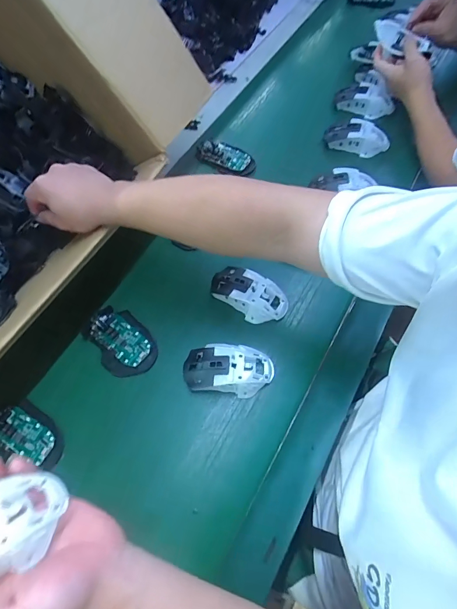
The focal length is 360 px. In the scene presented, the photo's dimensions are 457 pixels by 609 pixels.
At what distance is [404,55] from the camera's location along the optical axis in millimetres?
626

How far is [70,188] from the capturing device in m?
0.436

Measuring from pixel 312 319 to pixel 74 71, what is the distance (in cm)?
47.0

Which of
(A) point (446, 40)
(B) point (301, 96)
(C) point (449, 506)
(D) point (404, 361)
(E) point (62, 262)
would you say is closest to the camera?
(C) point (449, 506)

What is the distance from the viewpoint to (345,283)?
1.124 ft

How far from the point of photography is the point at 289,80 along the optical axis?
87.0 centimetres

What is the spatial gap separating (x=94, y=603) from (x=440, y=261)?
14.35 inches

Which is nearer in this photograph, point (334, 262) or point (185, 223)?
point (334, 262)

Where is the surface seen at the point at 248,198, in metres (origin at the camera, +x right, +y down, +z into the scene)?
(0.021, -0.109, 0.372)

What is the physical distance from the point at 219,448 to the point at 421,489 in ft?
0.780

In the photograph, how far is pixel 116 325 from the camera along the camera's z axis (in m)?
0.528

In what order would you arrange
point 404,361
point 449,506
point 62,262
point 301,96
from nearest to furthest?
point 449,506 < point 404,361 < point 62,262 < point 301,96

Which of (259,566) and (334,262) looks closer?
(334,262)

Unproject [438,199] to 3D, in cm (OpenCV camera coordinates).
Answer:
(17.0, -8.5, 29.2)

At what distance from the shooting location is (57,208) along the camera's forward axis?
446 millimetres

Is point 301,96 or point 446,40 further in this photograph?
point 301,96

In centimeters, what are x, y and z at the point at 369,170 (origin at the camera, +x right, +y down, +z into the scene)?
(24.7, -23.4, 63.3)

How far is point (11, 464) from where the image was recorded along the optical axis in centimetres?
30.1

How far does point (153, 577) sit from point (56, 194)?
1.343ft

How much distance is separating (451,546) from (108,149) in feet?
2.058

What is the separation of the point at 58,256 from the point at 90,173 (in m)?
0.132

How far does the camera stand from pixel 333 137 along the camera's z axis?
659 mm

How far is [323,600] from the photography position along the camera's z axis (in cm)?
45.0
